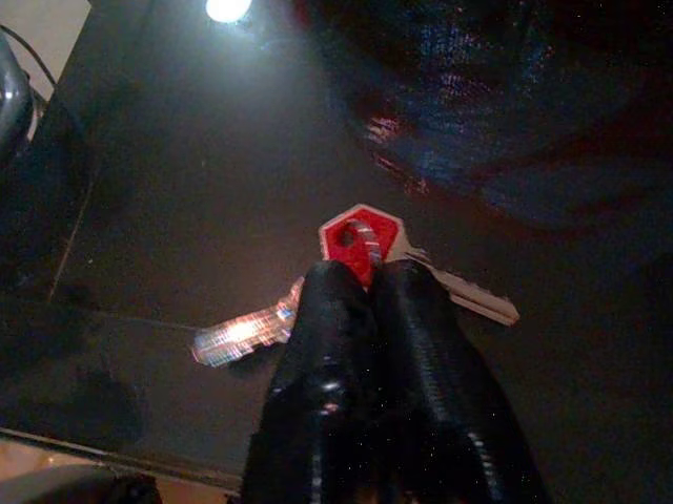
In camera coordinates, the point at x=381, y=277 has a depth of 8.8 cm.
Looking through the camera, the keys at pixel x=362, y=236 is about 10.3 cm away.
From the keys at pixel x=362, y=236 to the point at x=485, y=382 it is 4.9 cm.
The estimated depth of the point at x=436, y=371 from the camera is 6.1 cm.
